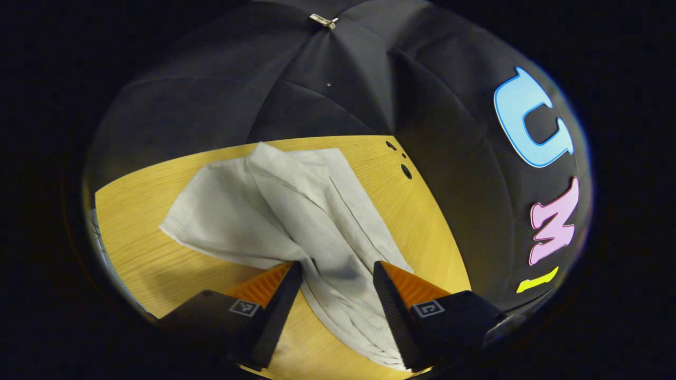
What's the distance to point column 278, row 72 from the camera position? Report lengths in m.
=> 0.336
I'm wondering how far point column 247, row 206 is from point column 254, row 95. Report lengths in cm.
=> 43.4
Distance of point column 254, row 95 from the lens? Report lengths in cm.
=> 36.6
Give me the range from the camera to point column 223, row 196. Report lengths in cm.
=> 12.2
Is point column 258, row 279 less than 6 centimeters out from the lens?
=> No
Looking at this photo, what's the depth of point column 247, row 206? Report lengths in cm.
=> 13.5
